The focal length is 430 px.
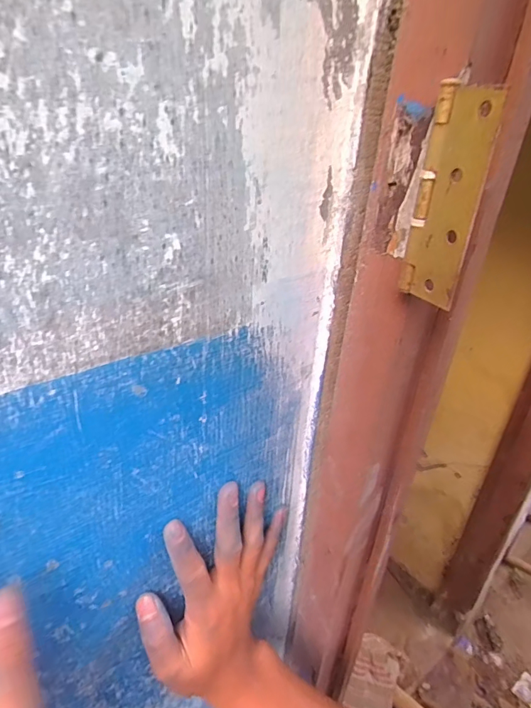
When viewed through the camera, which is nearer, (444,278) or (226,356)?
(444,278)

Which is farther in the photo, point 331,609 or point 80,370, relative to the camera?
point 331,609

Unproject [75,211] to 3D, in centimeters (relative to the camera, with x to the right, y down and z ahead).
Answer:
(-7.6, -5.7, 17.4)

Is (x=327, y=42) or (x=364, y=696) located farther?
(x=364, y=696)

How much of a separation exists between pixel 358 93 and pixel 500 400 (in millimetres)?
1258

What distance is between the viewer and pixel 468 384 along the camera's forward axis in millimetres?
1343

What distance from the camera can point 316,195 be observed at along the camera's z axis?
25.1 cm

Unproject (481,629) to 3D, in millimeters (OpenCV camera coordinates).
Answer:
(822, 1052, 1652)

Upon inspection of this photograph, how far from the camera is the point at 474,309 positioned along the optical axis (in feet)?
4.159

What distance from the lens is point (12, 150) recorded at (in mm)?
153

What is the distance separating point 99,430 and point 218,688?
240mm

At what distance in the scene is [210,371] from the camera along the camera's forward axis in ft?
0.844

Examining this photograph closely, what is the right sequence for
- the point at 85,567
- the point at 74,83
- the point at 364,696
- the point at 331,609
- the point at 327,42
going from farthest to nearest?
1. the point at 364,696
2. the point at 331,609
3. the point at 85,567
4. the point at 327,42
5. the point at 74,83

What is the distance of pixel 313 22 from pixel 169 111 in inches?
3.46

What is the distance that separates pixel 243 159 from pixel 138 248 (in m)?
0.068

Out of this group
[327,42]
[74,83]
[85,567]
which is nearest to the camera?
[74,83]

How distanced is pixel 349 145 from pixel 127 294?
150 mm

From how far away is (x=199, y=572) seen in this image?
0.302 meters

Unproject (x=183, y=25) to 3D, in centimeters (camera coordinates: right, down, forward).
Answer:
(-3.2, -12.9, 17.0)

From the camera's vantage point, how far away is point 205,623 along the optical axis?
0.308 metres

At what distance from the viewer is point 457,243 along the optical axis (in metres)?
0.199

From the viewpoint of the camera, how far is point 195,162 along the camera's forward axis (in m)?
0.197

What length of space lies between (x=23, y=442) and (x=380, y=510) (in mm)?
280
